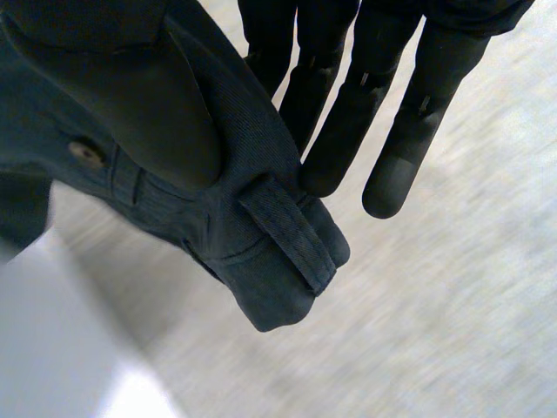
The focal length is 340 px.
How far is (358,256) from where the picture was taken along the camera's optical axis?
1.809ft

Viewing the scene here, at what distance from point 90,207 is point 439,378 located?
2.066 feet

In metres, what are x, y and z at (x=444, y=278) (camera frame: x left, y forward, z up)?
(-0.266, 0.537, -0.113)

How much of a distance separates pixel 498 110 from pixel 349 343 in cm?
45.2

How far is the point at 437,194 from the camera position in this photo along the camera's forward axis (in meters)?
0.553

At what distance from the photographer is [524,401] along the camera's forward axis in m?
0.508

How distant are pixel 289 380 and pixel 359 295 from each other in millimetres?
172

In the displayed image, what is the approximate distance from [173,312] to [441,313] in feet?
1.396

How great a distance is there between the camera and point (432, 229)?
54.7cm

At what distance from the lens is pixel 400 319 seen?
1.755ft

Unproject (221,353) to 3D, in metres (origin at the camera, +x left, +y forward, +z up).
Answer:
(0.086, 0.543, -0.234)

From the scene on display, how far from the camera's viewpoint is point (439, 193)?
0.553 metres

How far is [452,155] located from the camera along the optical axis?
559mm

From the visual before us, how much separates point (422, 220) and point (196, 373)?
1.427 feet

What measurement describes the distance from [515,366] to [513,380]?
2.1 cm

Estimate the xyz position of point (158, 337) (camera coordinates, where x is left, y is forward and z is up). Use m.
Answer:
(0.188, 0.550, -0.212)

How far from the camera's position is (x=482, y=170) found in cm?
55.2

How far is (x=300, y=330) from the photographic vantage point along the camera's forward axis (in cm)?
54.2
